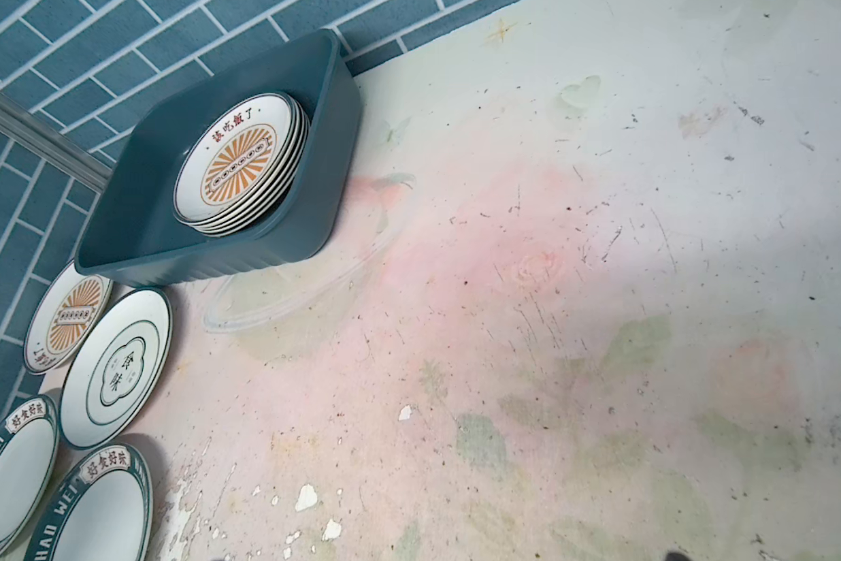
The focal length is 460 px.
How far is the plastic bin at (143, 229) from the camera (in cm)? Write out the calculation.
Physical size ≈ 35.4 cm
Opposite edges: (81, 239), (358, 125)
Size in the image = sqrt((358 - 81)^2 + (239 - 125)^2) = 300 px
Distance from the camera = focal length * physical size / size in the image = 460 * 35.4 / 300 = 54.3 cm
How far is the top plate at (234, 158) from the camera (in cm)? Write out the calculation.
Physical size ≈ 17.6 cm
Opposite edges: (174, 197), (295, 113)
Size in the image = sqrt((295 - 174)^2 + (197 - 113)^2) = 147 px
Distance from the camera = focal length * physical size / size in the image = 460 * 17.6 / 147 = 55.1 cm
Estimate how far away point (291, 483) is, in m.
0.369
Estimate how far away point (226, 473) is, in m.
0.405
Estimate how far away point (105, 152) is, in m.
0.737
